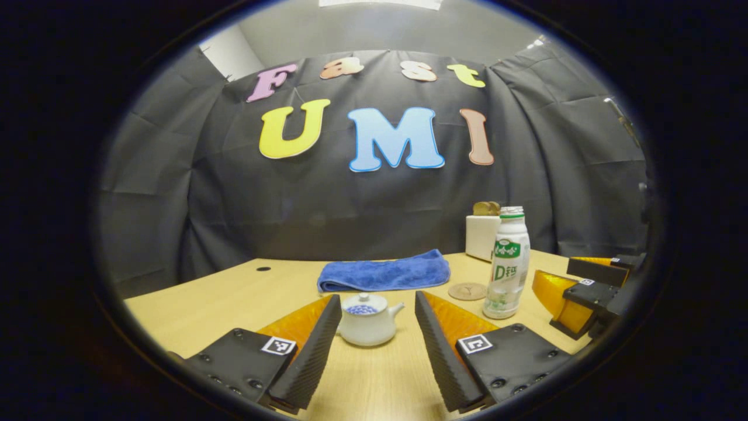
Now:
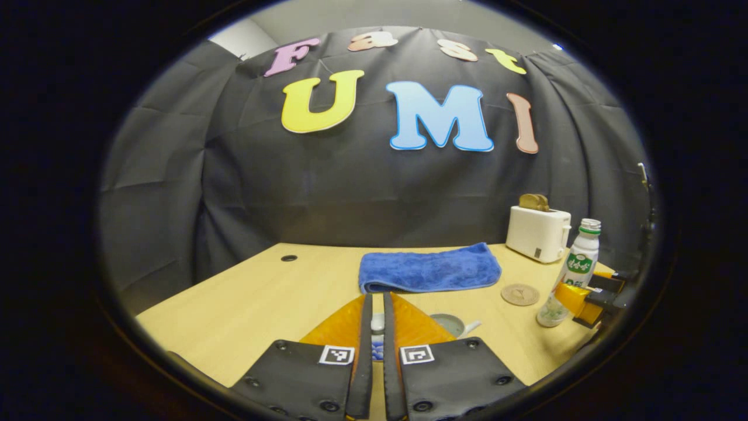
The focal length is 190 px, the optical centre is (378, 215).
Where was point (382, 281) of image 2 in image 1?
[335, 280]
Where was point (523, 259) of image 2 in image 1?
[480, 263]
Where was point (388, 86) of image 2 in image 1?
[349, 114]
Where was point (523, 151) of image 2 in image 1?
[476, 163]
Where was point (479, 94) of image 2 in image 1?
[432, 114]
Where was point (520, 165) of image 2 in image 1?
[475, 177]
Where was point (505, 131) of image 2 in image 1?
[458, 146]
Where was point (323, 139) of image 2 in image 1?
[294, 164]
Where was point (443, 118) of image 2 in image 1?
[396, 140]
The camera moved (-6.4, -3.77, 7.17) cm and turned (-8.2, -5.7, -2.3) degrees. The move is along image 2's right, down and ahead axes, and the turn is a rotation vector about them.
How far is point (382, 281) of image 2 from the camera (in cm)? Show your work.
Match in image 1: (335, 280)
Lens distortion: too large to triangulate
Depth ≈ 34.3 cm
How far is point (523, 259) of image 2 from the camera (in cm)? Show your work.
Match in image 1: (480, 263)
Lens distortion: too large to triangulate
Depth ≈ 41.0 cm
